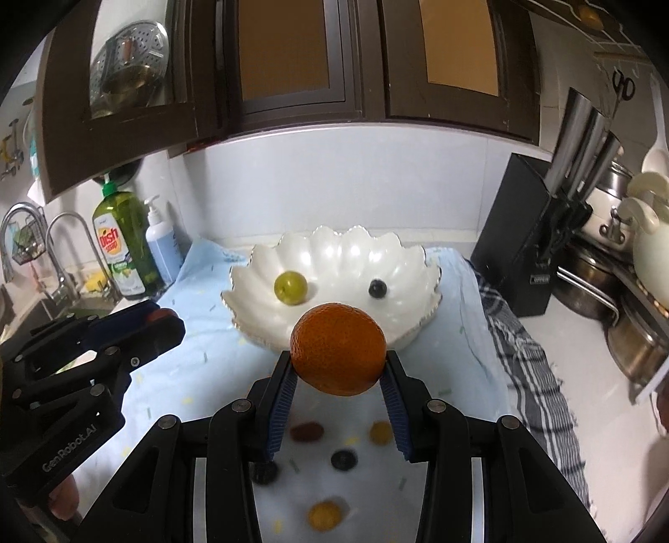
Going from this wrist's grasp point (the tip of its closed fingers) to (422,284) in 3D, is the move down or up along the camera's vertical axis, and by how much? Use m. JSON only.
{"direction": "up", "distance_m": 0.041}

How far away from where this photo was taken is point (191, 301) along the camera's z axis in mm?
404

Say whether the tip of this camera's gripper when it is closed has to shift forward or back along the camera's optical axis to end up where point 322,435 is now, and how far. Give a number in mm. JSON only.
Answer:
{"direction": "forward", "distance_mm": 87}

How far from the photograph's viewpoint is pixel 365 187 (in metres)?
0.415

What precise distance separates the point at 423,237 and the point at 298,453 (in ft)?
1.330

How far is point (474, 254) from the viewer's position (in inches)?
17.11

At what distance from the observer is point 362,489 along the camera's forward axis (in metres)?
0.169

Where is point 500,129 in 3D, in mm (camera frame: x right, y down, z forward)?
(334, -325, 378)

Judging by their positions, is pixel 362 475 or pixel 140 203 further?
pixel 140 203

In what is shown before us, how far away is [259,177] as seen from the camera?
1.328 ft

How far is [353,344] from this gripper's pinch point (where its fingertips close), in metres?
0.033

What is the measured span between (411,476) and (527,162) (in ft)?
1.275

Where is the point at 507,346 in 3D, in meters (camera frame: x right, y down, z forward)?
(0.226, 0.078, 0.284)

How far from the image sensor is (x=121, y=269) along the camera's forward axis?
37.5 centimetres

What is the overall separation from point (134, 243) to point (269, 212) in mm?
275

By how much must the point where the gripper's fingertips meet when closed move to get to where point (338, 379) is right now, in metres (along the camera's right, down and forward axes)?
(-0.001, 0.000, -0.030)

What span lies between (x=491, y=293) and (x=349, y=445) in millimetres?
308

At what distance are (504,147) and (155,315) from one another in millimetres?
541

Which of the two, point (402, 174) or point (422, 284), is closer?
point (422, 284)

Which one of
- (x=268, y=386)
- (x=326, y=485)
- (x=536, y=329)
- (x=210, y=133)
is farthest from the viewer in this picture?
(x=210, y=133)

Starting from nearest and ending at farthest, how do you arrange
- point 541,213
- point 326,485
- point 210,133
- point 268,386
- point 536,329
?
point 268,386, point 326,485, point 541,213, point 536,329, point 210,133

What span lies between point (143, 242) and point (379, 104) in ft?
1.685

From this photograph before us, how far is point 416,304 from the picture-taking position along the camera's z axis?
0.316 m

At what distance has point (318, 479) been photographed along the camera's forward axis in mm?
179

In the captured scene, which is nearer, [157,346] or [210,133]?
[157,346]

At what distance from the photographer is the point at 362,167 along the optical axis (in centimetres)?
39.5

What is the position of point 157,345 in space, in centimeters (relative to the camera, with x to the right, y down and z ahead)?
(-9.4, 3.0, 10.7)
